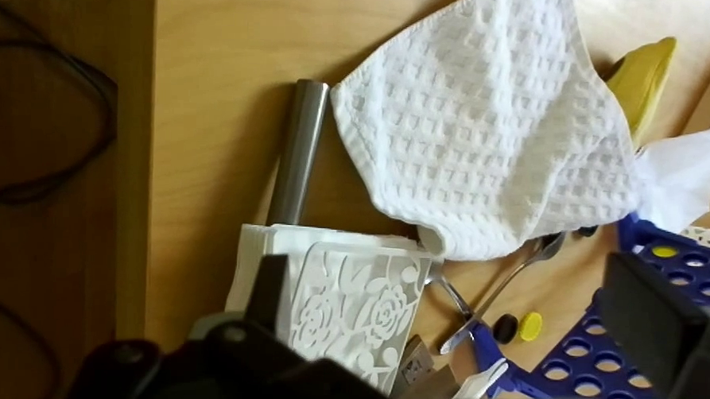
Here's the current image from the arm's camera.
### Camera distance of the metal tube? Use cm. No need to be exact. Reply in plain English.
Depth: 37 cm.

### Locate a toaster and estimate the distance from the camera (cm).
I can't see the toaster here.

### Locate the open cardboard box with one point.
I'd need a view that shows the open cardboard box, and this one doesn't.

### Find the distance between the spot at pixel (597,284) and the spot at pixel (444,192). Use cm. No need to be exact. Reply in plain English.
About 34 cm apart.

